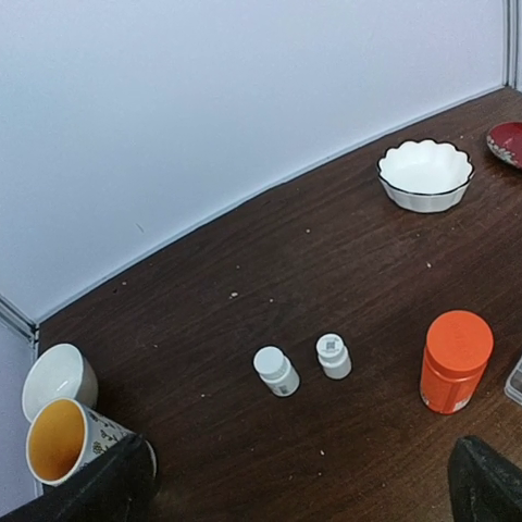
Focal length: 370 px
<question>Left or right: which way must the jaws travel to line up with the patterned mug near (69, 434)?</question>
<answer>That's left.</answer>
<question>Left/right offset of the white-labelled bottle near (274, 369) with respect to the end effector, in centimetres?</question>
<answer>About 2.5 centimetres to the left, I think.</answer>
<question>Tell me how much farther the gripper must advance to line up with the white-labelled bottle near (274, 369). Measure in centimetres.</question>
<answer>20.1 centimetres ahead.</answer>
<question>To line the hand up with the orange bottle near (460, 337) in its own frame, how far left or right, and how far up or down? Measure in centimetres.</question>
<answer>Move 11.8 centimetres to the right and 6.1 centimetres down.</answer>
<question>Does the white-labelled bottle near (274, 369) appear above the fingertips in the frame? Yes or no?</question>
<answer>Yes.</answer>
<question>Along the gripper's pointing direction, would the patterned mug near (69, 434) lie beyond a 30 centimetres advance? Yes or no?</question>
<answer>No.</answer>
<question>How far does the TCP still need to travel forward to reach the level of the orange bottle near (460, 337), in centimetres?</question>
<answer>About 14.8 centimetres along the axis.</answer>
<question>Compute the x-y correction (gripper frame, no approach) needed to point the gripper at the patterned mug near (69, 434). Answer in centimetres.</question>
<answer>To line the gripper up with the patterned mug near (69, 434) in its own frame, it should move 23.5 centimetres to the left and 18.5 centimetres down.</answer>
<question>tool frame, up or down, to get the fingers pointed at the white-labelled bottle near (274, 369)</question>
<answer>Shift down.</answer>
